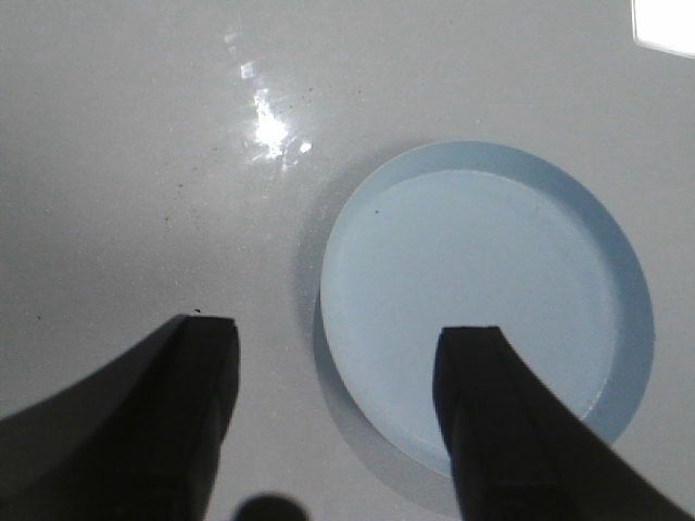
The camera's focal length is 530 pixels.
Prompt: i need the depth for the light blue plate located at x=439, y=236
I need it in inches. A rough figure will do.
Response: 12 in.

